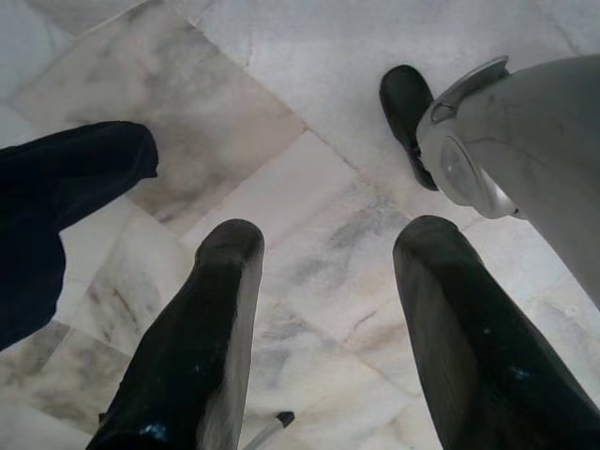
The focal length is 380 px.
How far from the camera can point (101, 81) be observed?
0.585 meters

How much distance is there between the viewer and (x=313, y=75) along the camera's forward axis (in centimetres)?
55.2

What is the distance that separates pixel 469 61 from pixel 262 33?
300 mm

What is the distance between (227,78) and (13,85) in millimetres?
358

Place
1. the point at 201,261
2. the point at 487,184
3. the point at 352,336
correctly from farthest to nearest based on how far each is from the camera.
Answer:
1. the point at 352,336
2. the point at 487,184
3. the point at 201,261

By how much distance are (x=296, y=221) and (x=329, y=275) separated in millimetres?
114

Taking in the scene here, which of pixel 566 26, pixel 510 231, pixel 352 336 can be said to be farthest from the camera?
pixel 352 336

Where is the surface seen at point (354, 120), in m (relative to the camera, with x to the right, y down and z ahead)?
(0.082, -0.164, 0.570)

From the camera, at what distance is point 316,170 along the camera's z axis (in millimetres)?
601

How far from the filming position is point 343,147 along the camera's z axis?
585 mm

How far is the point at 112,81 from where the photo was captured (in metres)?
0.584

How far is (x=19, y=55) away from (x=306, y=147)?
1.561ft

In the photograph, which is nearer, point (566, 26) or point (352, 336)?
point (566, 26)

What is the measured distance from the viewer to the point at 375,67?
0.542 metres

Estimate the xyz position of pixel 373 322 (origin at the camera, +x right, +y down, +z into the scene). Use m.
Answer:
(0.134, 0.174, 0.688)

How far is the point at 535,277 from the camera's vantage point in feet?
2.067

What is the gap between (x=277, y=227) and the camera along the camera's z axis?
2.101ft

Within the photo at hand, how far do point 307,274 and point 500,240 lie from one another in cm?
32.6

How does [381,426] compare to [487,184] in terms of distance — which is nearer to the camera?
[487,184]

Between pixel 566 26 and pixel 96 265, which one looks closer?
pixel 566 26

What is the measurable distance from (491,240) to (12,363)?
1.051 metres

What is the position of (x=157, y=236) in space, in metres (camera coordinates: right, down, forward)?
(-0.258, 0.016, 0.669)

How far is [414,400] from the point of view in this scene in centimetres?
74.4
